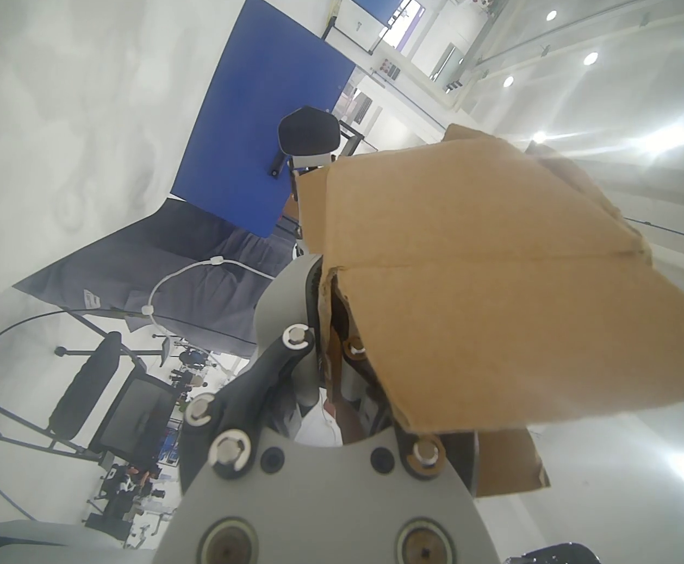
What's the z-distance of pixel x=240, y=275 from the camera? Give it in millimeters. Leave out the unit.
762
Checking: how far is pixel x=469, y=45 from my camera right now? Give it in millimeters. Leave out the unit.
5181
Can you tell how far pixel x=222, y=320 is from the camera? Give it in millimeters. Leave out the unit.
711
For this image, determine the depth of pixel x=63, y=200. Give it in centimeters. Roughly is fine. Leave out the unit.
21
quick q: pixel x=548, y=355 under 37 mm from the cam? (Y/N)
N
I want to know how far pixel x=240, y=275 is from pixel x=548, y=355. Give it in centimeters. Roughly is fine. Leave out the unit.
78
